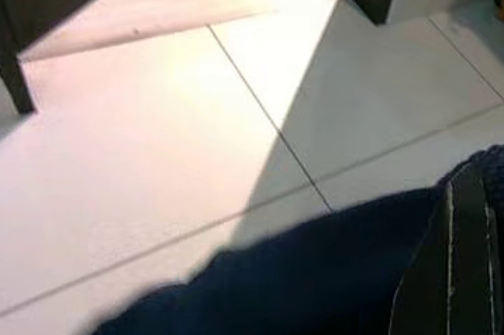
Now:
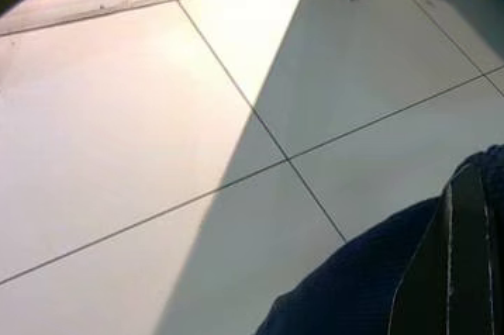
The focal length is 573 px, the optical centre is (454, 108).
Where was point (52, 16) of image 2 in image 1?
[89, 39]
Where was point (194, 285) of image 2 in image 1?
hidden
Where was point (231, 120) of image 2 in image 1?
[258, 143]
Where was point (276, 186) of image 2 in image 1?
[301, 209]
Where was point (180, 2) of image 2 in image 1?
[211, 27]
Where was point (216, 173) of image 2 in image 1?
[242, 196]
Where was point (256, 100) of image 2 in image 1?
[283, 124]
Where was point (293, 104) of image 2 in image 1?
[318, 128]
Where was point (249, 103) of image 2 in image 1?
[276, 126]
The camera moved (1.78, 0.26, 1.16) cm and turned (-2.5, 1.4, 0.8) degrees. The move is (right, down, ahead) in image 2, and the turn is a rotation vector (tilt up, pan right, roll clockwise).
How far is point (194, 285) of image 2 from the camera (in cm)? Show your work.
Same point in image 1: hidden, so can't triangulate
Depth by eye ≈ 86.3 cm
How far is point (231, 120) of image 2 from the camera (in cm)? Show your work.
Same point in image 1: (258, 143)
Lens distortion: small
With the camera's turn undone = (258, 143) rotated by (2.5, -1.4, -0.8) degrees = (243, 121)
Parallax in x = 243 − 231 = 12 px
Pixels from centre = 243 − 454 = -211 px
Depth = (focal length × move right − pixels from centre × move ahead) / parallax = (573 × 1.78 − (-211) × 1.16) / 12 = (1019.94 − (-244.76)) / 12 = 1264.7 / 12 = 105.4 cm
